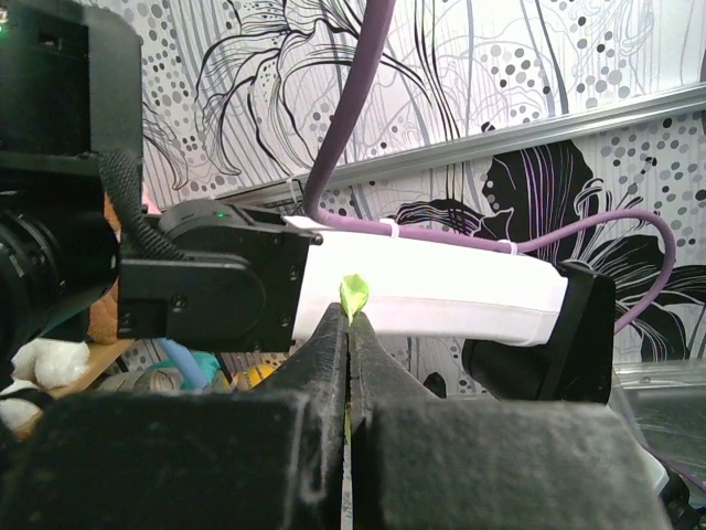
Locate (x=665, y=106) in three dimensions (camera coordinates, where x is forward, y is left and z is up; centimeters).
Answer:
(56.4, -41.7, 22.0)

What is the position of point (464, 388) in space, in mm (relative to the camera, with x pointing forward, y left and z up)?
(875, -230, -237)

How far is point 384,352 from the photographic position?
104mm

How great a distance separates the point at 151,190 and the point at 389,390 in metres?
0.861

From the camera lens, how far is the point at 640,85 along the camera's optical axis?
56.1 centimetres

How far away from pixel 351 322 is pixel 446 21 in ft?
1.926

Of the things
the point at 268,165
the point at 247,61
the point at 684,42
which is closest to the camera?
the point at 684,42

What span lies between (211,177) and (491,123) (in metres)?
0.488

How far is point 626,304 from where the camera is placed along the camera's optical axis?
0.712m

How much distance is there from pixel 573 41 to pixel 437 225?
1.040 feet

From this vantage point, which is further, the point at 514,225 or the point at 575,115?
the point at 514,225

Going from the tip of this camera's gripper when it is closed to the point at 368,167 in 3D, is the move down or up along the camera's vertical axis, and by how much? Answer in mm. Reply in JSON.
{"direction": "up", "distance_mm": 186}

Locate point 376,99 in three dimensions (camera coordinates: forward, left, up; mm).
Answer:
(651, -37, 261)

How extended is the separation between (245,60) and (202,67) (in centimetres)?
7.8

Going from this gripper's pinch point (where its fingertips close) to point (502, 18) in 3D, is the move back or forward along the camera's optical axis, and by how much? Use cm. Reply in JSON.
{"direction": "forward", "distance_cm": 41.2}

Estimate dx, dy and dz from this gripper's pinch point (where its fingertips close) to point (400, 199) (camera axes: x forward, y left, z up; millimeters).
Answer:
(570, -83, 137)

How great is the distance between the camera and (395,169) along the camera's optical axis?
690 millimetres

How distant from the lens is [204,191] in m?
0.798

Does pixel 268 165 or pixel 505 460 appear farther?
pixel 268 165

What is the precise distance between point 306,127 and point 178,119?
234 mm

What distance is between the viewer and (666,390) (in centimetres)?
68.9

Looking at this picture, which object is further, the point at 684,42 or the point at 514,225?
the point at 514,225

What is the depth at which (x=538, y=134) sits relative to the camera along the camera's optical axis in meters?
0.617

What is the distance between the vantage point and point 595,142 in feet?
1.997

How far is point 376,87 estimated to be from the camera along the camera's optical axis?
642 mm

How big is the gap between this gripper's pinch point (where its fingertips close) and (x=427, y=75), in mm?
565

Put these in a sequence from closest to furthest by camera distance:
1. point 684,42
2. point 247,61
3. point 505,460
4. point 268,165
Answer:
point 505,460 → point 684,42 → point 247,61 → point 268,165
